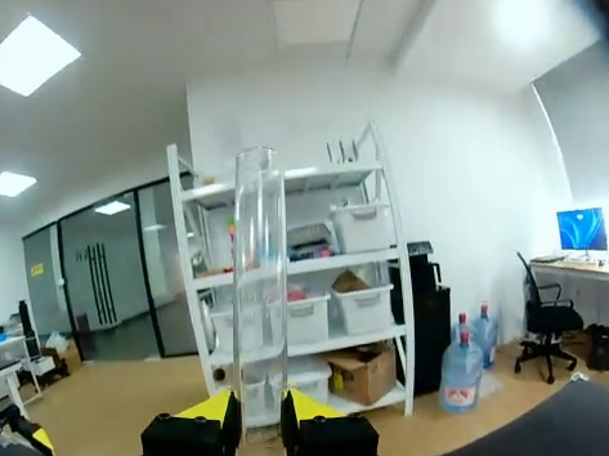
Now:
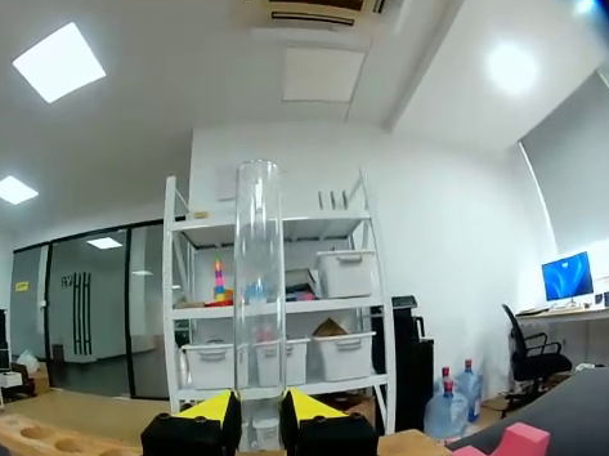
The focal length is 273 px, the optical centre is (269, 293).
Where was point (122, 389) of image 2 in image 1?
[152, 350]
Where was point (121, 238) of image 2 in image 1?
[129, 201]
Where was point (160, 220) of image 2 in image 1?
[166, 179]
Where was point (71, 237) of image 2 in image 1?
[78, 212]
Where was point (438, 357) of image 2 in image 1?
[455, 304]
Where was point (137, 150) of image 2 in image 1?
[130, 116]
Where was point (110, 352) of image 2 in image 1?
[134, 313]
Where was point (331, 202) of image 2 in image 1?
[340, 151]
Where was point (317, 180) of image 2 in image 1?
[323, 125]
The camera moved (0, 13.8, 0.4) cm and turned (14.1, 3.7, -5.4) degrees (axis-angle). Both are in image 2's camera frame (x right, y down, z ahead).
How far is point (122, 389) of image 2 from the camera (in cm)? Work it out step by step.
In image 1: (152, 350)
Lens distortion: too large to triangulate
Depth ≈ 298.3 cm
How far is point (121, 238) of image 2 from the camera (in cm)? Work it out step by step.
In image 1: (129, 201)
Lens distortion: too large to triangulate
Depth ≈ 322.8 cm
